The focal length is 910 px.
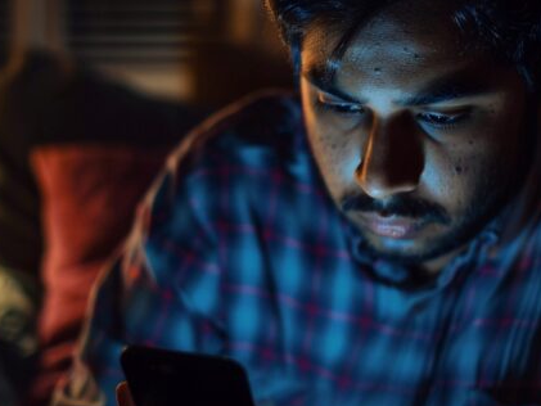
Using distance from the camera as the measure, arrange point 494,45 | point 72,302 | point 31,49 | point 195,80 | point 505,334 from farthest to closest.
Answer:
point 195,80 → point 31,49 → point 72,302 → point 505,334 → point 494,45

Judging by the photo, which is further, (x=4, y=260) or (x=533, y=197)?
(x=4, y=260)

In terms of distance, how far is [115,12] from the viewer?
295 centimetres

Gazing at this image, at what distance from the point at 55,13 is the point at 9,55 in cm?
130

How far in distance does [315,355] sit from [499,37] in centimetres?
42

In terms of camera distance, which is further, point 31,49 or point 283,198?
point 31,49

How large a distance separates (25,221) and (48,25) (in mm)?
1585

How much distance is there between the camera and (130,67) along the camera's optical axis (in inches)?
115

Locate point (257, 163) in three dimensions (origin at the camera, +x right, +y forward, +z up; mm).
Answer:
(-15, 1036, 45)

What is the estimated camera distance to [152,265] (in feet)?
3.27

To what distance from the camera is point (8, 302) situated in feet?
4.74

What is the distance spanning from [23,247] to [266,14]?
2.76 ft

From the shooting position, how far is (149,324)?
0.98m

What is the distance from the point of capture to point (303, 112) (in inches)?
38.6

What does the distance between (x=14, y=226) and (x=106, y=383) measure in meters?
0.67

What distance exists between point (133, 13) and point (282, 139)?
2009 mm

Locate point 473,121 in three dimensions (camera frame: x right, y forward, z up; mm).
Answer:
(176, 790, 71)

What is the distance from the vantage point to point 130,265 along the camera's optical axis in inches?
40.2

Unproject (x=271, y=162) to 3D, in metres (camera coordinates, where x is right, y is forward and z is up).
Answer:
(0.00, 1.03, 0.05)

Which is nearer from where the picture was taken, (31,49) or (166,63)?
(31,49)

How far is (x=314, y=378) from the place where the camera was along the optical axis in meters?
1.00

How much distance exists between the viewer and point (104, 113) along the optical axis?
5.17ft

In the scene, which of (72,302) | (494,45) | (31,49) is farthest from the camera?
(31,49)
